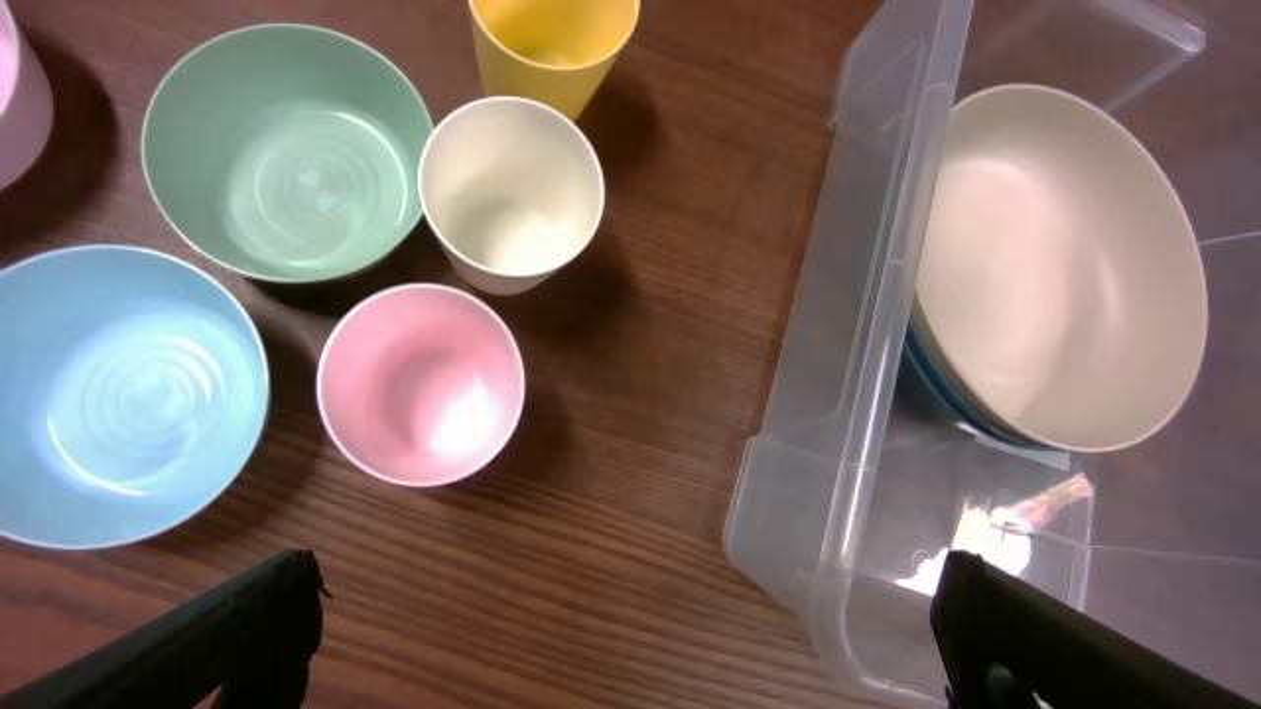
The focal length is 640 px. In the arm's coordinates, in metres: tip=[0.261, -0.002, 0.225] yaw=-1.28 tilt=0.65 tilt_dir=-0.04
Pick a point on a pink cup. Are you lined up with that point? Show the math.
Pink cup: at (420, 383)
Where the gripper would land, going straight down: (515, 493)
Gap right in the picture ≈ -0.049 m
Gap up in the picture ≈ 0.054 m
Picture right, in the arm's axes = (cos(yaw), sin(yaw)) = (cos(-1.28), sin(-1.28)) = (0.287, -0.958)
Picture up, in the arm's axes = (-sin(yaw), cos(yaw)) = (0.958, 0.287)
Move = gap right × picture right + gap up × picture up = -0.049 × (0.287, -0.958) + 0.054 × (0.958, 0.287) = (0.038, 0.062) m
Target = tip + move = (0.261, -0.002) + (0.038, 0.062) = (0.299, 0.060) m
Length of the move = √(0.038² + 0.062²) = 0.073 m
Lined up (within 0.02 m)? 0.073 ≥ 0.02, so no
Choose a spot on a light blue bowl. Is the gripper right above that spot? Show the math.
Light blue bowl: at (121, 396)
Where the gripper would land, going straight down: (515, 493)
Gap right in the picture ≈ -0.180 m
Gap up in the picture ≈ 0.043 m
Picture right, in the arm's axes = (cos(yaw), sin(yaw)) = (cos(-1.28), sin(-1.28)) = (0.287, -0.958)
Picture up, in the arm's axes = (-sin(yaw), cos(yaw)) = (0.958, 0.287)
Move = gap right × picture right + gap up × picture up = -0.180 × (0.287, -0.958) + 0.043 × (0.958, 0.287) = (-0.010, 0.185) m
Target = tip + move = (0.261, -0.002) + (-0.010, 0.185) = (0.251, 0.183) m
Length of the move = √((-0.010)² + 0.185²) = 0.185 m
Lined up (within 0.02 m)? 0.185 ≥ 0.02, so no
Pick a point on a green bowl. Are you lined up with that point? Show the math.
Green bowl: at (286, 154)
Where the gripper would land, going straight down: (515, 493)
Gap right in the picture ≈ -0.121 m
Gap up in the picture ≈ 0.168 m
Picture right, in the arm's axes = (cos(yaw), sin(yaw)) = (cos(-1.28), sin(-1.28)) = (0.287, -0.958)
Picture up, in the arm's axes = (-sin(yaw), cos(yaw)) = (0.958, 0.287)
Move = gap right × picture right + gap up × picture up = -0.121 × (0.287, -0.958) + 0.168 × (0.958, 0.287) = (0.126, 0.164) m
Target = tip + move = (0.261, -0.002) + (0.126, 0.164) = (0.387, 0.162) m
Length of the move = √(0.126² + 0.164²) = 0.207 m
Lined up (within 0.02 m)? 0.207 ≥ 0.02, so no
